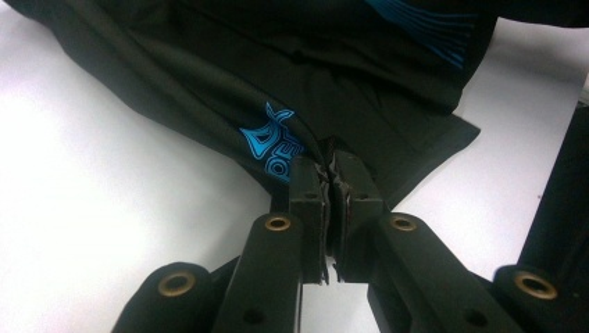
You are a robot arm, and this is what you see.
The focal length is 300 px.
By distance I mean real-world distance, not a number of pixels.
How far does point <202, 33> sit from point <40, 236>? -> 17.1 cm.
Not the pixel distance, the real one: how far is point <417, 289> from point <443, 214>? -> 14.2 cm.
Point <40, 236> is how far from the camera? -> 16.5 cm.
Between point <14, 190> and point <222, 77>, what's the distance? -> 14.5 cm.
